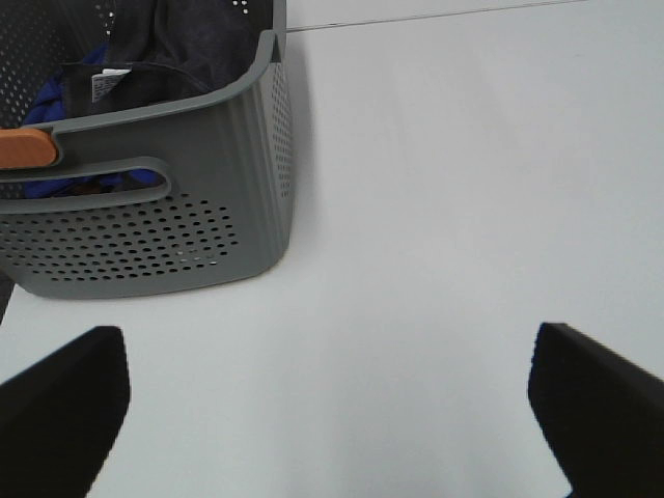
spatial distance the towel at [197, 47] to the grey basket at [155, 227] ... 0.221 metres
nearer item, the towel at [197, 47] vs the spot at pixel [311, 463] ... the spot at pixel [311, 463]
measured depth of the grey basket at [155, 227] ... 0.357 metres
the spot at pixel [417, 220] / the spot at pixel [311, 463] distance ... 0.223 metres
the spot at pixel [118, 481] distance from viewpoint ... 0.339 metres
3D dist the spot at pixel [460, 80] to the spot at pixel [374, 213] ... 0.225 metres
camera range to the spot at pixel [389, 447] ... 0.341 metres
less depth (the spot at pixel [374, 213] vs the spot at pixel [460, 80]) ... the spot at pixel [374, 213]
